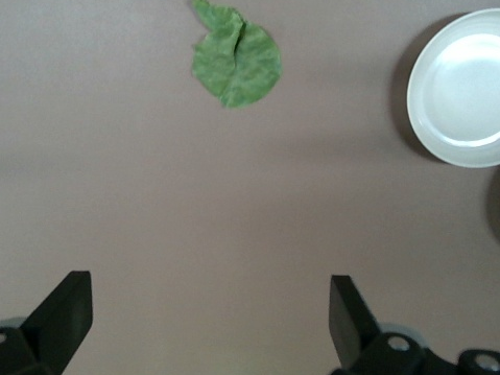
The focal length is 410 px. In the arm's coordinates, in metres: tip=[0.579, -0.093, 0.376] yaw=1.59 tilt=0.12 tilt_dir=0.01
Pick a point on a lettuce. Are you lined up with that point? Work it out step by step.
Lettuce: pixel (236, 62)
Where the gripper would land: (229, 128)
Error right in the image ≈ 0.010 m
Error up in the image ≈ 0.087 m
Image right, in the arm's axes = (cos(yaw), sin(yaw)) = (cos(1.59), sin(1.59)) = (-0.019, 1.000)
Image up, in the arm's axes = (-sin(yaw), cos(yaw)) = (-1.000, -0.019)
Move = error right × image right + error up × image up = 0.010 × (-0.019, 1.000) + 0.087 × (-1.000, -0.019) = (-0.087, 0.008) m
Goal = tip + move = (0.579, -0.093) + (-0.087, 0.008) = (0.492, -0.085) m
Distance to move = √((-0.087)² + 0.008²) = 0.087 m
Lined up (within 0.02 m)? 0.087 ≥ 0.02, so no
